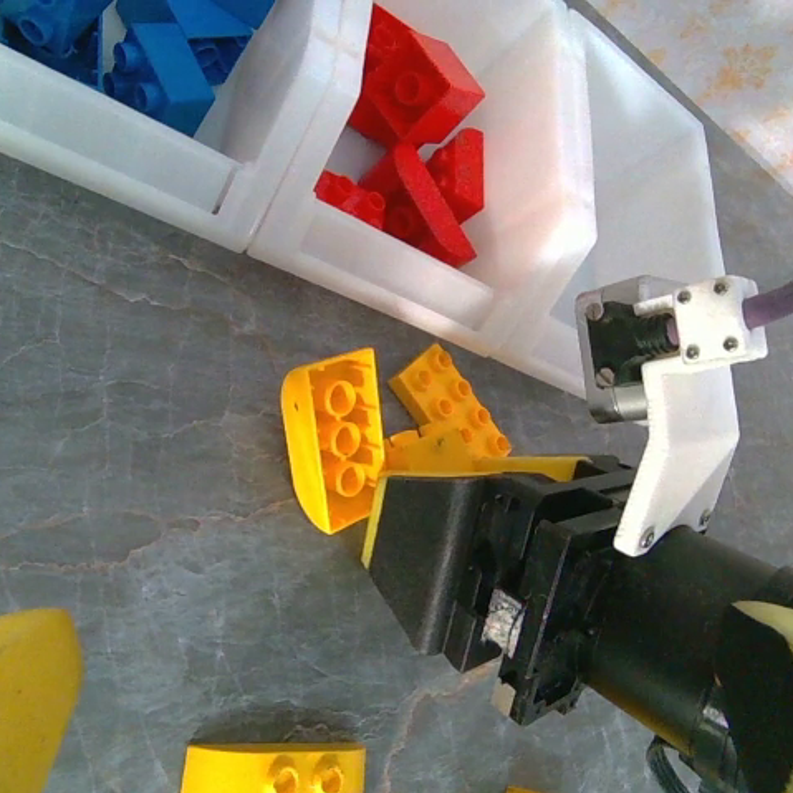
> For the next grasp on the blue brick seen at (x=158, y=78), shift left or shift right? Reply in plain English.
Horizontally, the blue brick seen at (x=158, y=78) is offset from the gripper to the left.
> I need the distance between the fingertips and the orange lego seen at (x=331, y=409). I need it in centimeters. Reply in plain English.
The gap from the gripper tips to the orange lego seen at (x=331, y=409) is around 15.0 cm.
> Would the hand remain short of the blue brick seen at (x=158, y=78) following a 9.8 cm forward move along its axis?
yes
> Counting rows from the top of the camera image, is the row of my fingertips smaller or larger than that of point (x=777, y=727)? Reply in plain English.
The row number is smaller for the fingertips.
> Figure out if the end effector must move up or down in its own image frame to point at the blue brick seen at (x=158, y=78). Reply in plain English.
In image space, the end effector points at the blue brick seen at (x=158, y=78) after moving up.
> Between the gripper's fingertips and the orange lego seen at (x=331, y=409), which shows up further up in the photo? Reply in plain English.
In the photo, the orange lego seen at (x=331, y=409) appears further up.
